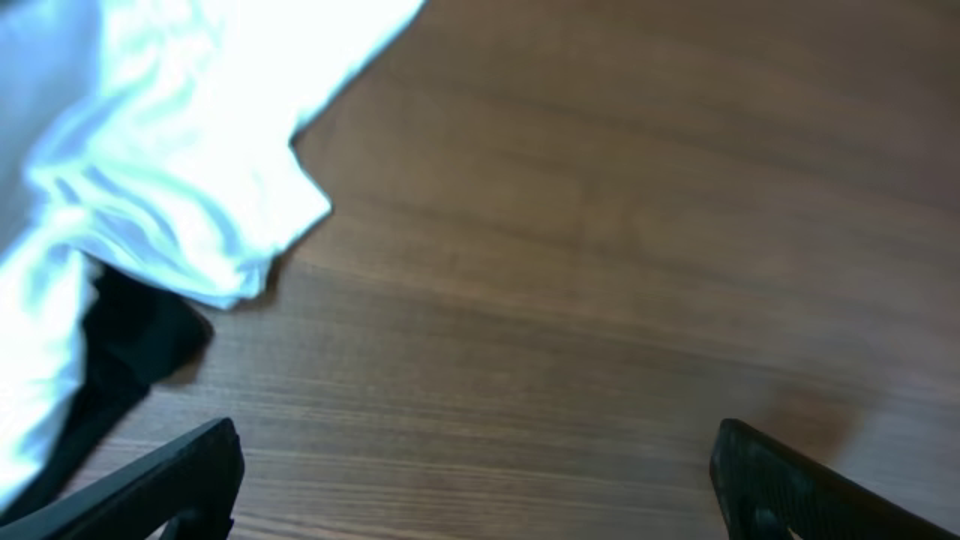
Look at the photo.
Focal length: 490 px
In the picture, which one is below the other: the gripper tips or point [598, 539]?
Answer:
Point [598, 539].
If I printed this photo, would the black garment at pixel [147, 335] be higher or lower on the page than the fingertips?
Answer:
Higher.
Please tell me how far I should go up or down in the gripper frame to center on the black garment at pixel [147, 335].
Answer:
Down 5.9 centimetres.
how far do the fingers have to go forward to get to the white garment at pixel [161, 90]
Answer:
About 21.6 centimetres.
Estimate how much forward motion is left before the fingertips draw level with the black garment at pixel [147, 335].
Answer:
About 12.6 centimetres.
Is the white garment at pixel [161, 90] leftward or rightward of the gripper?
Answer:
Left.
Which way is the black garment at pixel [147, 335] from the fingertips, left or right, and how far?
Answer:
Left 16.1 centimetres.
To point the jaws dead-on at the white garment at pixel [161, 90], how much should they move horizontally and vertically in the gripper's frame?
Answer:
Left 17.9 centimetres; up 4.4 centimetres.
